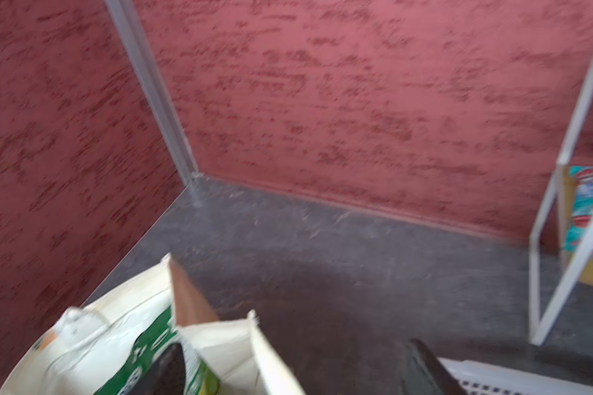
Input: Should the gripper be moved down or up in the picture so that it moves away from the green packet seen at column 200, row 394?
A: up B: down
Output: A
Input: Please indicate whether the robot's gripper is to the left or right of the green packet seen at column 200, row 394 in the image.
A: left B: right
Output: B
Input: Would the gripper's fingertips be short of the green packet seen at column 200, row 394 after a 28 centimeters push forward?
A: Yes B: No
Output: B
